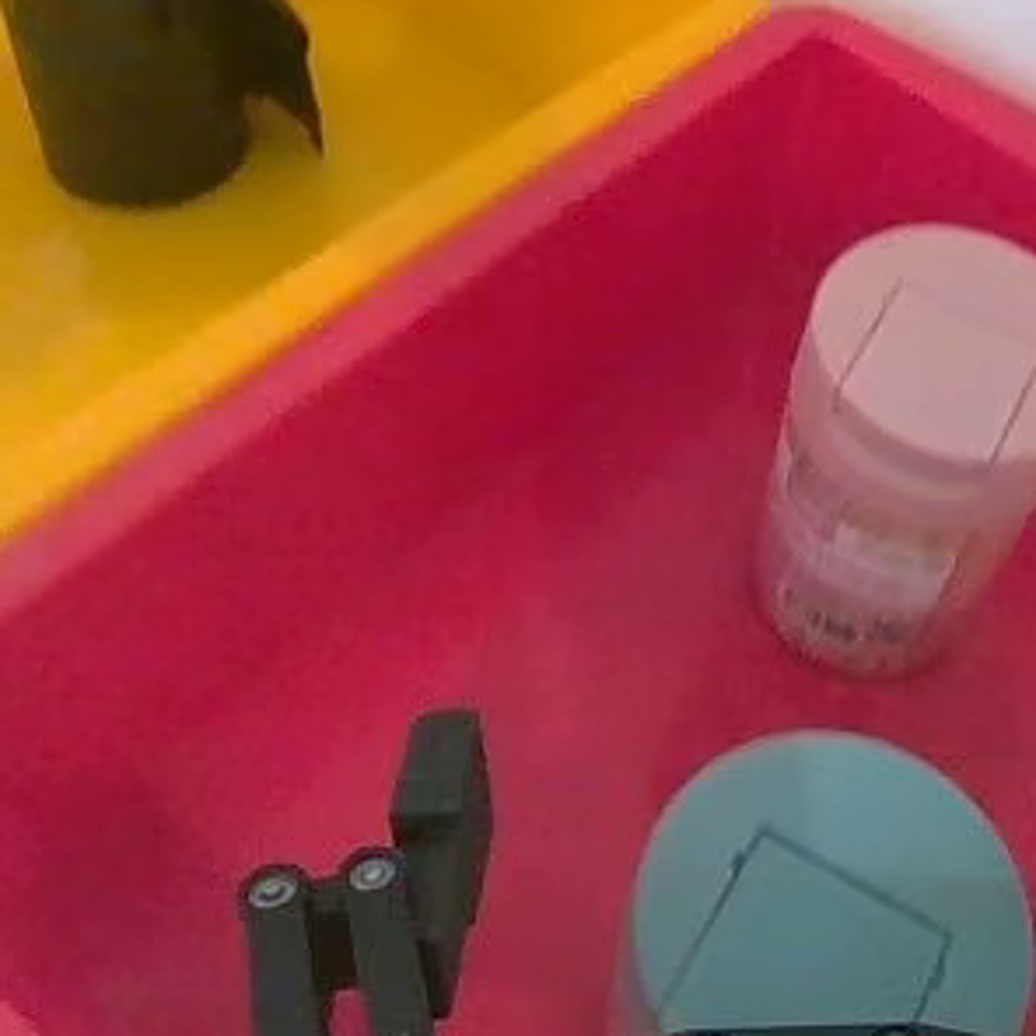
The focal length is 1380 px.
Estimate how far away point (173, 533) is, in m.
0.211
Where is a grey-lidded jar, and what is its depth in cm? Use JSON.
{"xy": [827, 915], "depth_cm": 16.5}
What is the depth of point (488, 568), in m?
0.279
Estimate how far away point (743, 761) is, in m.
0.177
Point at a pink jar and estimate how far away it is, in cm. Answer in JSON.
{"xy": [925, 446], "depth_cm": 21.3}
